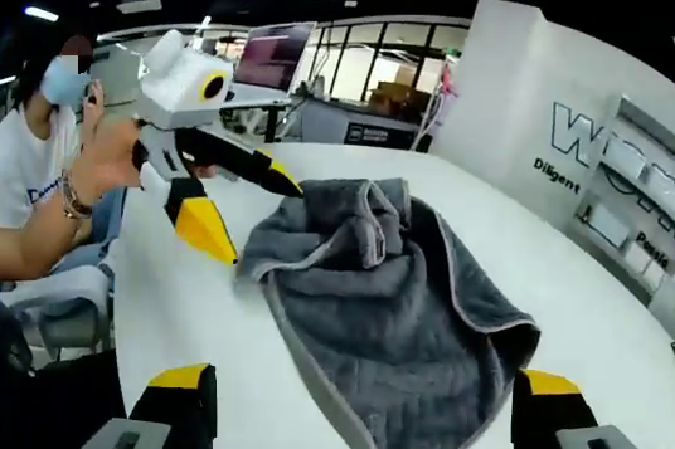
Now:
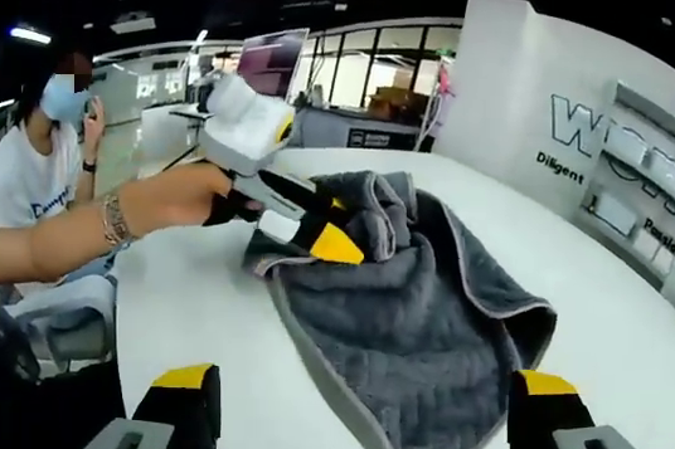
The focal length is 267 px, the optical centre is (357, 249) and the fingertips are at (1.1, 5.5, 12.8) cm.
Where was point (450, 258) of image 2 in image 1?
[440, 269]
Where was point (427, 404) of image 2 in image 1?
[411, 412]
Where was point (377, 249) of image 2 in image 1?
[366, 256]
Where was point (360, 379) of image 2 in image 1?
[350, 387]
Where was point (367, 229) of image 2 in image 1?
[356, 236]
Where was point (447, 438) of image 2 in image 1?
[428, 445]
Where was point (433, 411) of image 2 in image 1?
[417, 419]
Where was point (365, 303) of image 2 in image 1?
[357, 312]
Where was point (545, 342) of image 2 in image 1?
[527, 357]
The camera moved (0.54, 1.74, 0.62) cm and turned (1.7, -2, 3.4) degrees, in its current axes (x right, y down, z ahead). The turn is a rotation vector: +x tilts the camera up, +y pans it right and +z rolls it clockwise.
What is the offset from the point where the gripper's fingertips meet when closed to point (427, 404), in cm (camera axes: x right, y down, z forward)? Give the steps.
Same point in image 1: (411, 412)
Lens distortion: too large to triangulate
Depth ≈ 16.7 cm
Right of the camera ≈ 5.1 cm
Down from the camera ≈ 11.4 cm
From the fingertips = (right, down, depth) - fingertips = (5.1, 11.4, 16.7) - (1.1, 5.5, 12.8) = (4.0, 5.9, 3.9) cm
Would closing now pinch that exact spot? no
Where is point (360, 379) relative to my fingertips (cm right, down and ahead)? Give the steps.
Same point in image 1: (350, 387)
Lens distortion: too large to triangulate
Depth ≈ 17.8 cm
Right of the camera ≈ 0.3 cm
Down from the camera ≈ 9.5 cm
From the fingertips = (right, down, depth) - fingertips = (0.3, 9.5, 17.8) - (1.1, 5.5, 12.8) = (-0.8, 4.0, 5.0) cm
Would closing now pinch that exact spot? no
